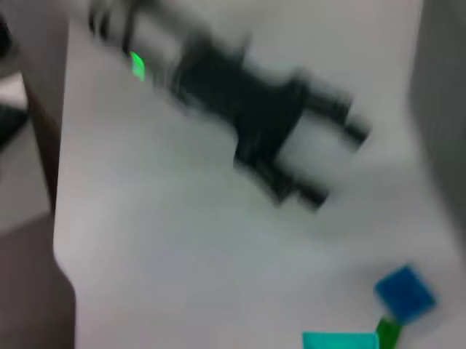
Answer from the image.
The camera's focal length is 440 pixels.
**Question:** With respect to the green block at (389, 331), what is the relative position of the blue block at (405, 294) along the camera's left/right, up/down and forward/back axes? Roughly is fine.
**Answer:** right: 16 mm, up: 22 mm, forward: 12 mm

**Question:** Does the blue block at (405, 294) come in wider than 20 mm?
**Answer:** yes

